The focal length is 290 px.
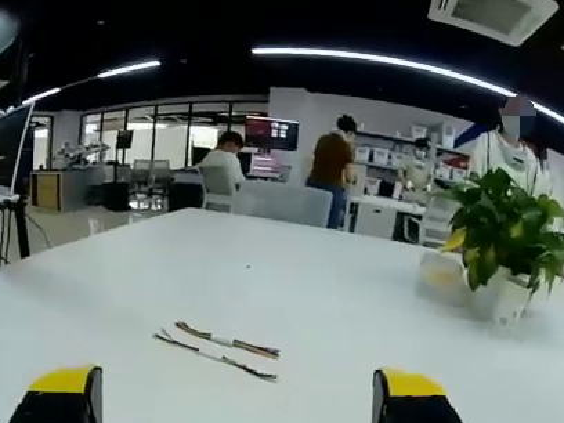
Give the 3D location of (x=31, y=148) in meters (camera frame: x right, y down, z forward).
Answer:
(-4.884, -1.476, 4.171)

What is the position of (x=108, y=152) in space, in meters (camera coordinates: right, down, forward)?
(-3.551, -1.339, 5.280)

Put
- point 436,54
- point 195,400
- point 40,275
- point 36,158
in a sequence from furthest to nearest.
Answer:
point 36,158 → point 436,54 → point 40,275 → point 195,400

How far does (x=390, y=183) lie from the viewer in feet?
16.958

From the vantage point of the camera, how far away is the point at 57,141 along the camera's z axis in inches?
192.06

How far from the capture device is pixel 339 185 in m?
2.586

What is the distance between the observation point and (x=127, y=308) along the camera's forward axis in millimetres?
408

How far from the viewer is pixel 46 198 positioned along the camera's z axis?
3.944m

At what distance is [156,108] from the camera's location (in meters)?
5.775

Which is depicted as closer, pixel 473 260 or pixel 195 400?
pixel 195 400

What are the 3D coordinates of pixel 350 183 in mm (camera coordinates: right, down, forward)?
(630, -265, 2636)

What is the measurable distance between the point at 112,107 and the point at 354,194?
5.844 meters

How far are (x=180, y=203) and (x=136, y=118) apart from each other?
9.103ft

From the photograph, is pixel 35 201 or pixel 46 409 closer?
pixel 46 409

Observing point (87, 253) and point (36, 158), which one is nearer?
point (87, 253)

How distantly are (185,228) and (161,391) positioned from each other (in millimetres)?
747

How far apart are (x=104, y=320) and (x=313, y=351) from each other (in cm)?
31.7

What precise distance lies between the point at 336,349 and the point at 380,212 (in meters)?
2.716

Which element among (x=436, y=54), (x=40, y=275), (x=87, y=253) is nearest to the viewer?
(x=40, y=275)

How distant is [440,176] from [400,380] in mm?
5783

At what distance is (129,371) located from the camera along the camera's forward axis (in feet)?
0.890

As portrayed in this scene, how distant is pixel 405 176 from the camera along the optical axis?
411.0 cm

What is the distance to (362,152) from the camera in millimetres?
5254
